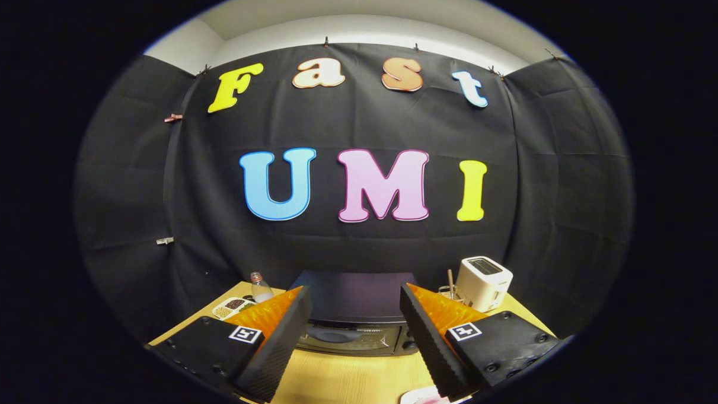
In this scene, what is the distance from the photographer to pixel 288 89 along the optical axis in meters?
0.662

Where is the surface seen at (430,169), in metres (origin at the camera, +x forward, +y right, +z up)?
(0.711, 0.282, 0.148)

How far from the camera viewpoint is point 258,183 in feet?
2.283

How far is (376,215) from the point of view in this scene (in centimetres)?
71.9

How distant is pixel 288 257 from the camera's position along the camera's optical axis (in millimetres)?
727

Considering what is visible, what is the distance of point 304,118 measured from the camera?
0.678 m

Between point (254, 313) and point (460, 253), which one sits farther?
point (460, 253)

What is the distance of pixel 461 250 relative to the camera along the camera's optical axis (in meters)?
0.746

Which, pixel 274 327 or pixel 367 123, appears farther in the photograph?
pixel 367 123

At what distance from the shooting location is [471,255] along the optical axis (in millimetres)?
751

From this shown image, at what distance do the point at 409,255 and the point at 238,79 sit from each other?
1.308 meters

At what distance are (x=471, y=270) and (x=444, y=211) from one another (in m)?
0.299

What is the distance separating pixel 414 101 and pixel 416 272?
2.756ft

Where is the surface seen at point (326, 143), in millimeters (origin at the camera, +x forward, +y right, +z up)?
(691, -124, 254)

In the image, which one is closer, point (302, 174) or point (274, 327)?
point (274, 327)

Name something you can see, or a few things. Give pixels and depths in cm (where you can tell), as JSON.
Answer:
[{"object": "wooden table", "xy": [341, 382]}, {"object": "small bottle", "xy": [261, 287]}, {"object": "handle", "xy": [336, 336]}, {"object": "dark toaster oven", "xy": [354, 308]}, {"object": "wooden stick", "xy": [451, 287]}, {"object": "white slot toaster", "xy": [484, 282], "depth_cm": 46.3}]

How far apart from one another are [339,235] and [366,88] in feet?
2.321

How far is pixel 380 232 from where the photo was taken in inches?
28.59
